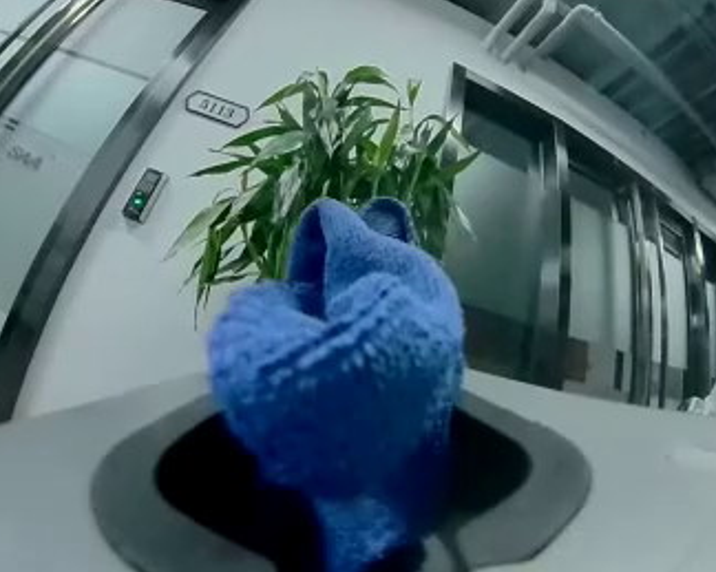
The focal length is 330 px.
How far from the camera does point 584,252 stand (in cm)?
165.5

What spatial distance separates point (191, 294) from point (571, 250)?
162.9 centimetres

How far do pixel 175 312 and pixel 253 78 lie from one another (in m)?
0.984

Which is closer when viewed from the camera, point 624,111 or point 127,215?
point 127,215

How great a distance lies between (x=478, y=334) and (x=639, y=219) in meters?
1.456

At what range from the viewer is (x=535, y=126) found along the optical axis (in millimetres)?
1651

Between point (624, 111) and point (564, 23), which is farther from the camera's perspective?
point (624, 111)

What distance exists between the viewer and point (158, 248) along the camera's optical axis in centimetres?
98.4

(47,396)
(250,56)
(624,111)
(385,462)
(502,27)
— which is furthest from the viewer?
(624,111)

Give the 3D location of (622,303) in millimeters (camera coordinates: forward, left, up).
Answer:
(1694, -1503, -174)

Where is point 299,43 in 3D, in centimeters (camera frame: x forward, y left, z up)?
(125.3, 26.4, 111.6)

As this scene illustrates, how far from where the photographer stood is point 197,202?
1042mm

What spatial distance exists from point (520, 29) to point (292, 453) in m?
2.386

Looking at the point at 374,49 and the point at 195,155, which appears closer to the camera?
the point at 195,155

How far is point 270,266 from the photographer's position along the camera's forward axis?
0.653m

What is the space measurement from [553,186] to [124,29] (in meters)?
2.325

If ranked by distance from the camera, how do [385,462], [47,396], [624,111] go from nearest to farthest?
[385,462], [47,396], [624,111]

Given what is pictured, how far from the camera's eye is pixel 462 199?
1.451 metres

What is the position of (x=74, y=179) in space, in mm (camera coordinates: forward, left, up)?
(955, 1067, 341)

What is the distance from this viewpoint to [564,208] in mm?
1503

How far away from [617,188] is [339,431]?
2.568 meters

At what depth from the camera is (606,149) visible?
172.9cm

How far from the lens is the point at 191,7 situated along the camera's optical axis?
117.3cm
